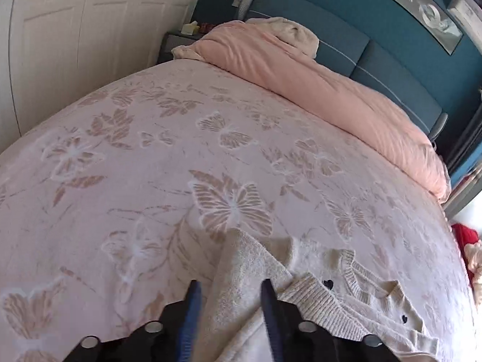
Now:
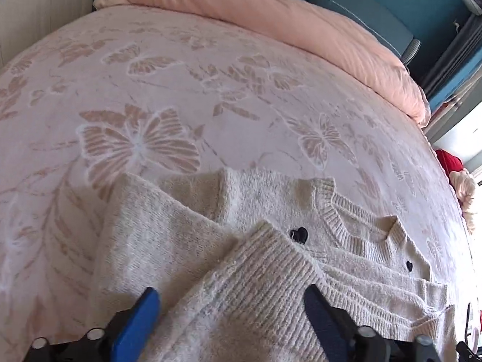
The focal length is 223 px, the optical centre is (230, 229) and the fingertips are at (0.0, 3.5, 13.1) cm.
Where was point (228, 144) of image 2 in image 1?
[289, 218]
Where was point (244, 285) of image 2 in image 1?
[299, 302]
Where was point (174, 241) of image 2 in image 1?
[264, 274]
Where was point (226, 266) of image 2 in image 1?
[291, 290]
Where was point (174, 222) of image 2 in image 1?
[266, 263]
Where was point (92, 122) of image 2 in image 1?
[200, 180]
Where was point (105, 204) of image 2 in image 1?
[214, 244]
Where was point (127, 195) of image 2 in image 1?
[240, 242]
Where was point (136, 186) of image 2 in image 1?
[245, 238]
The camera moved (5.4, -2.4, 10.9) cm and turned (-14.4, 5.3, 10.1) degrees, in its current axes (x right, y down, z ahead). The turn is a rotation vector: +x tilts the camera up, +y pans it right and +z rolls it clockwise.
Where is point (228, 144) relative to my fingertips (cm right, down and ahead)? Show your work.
Match in image 1: (289, 218)
Lens distortion: too large to triangulate
Estimated depth: about 23.0 cm
Right of the camera: about -0.2 cm
Down from the camera: about -9.2 cm
From the fingertips = (right, down, depth) - fingertips = (-0.2, -9.2, 23.0) - (0.0, 3.5, 13.1) = (-0.2, -12.7, 9.9) cm
Between the fingers? no
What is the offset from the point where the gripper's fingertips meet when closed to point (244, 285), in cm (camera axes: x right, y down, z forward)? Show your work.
Match in image 1: (299, 302)
Lens distortion: too large to triangulate
Estimated depth: about 13.6 cm
Right of the camera = (x - centre x) * depth / focal length = (244 - 230) * 13.6 / 223 = 0.9 cm
Down from the camera = (y - centre y) * depth / focal length = (285 - 229) * 13.6 / 223 = 3.4 cm
From the fingertips = (right, down, depth) - fingertips = (0.9, 3.4, 13.6) - (0.0, 3.5, 13.1) = (0.9, -0.1, 0.5) cm
Between the fingers? maybe
